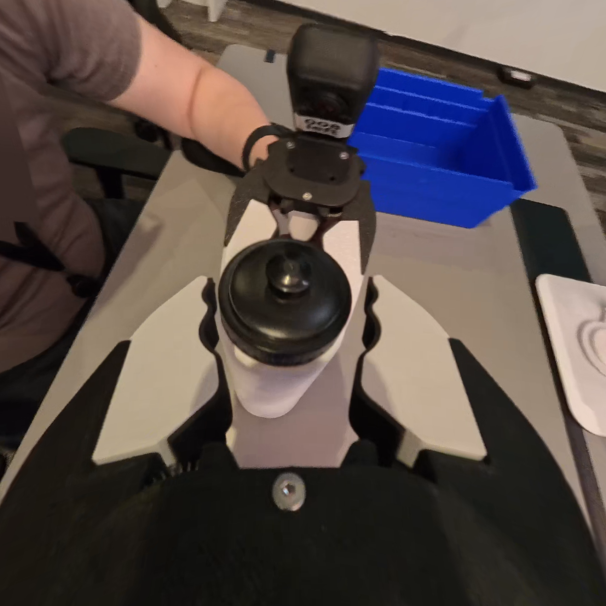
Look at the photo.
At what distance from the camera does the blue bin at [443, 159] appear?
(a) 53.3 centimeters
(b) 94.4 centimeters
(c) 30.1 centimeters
(a)
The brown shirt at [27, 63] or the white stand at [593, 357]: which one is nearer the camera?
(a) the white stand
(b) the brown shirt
(b)
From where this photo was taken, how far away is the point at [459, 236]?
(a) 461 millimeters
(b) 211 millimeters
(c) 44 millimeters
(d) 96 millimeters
(a)
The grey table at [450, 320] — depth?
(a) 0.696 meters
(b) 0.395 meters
(b)
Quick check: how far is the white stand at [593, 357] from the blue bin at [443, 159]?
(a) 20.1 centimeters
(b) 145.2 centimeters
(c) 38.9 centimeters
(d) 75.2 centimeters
(c)
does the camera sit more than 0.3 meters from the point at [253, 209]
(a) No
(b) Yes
(a)
